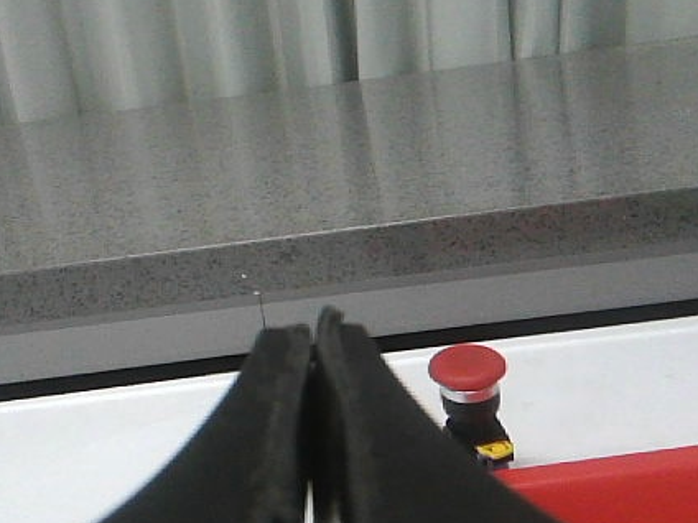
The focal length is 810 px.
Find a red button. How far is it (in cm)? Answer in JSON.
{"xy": [465, 367], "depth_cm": 40.3}
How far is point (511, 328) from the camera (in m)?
0.586
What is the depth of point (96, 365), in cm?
59.2
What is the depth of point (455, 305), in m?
0.579
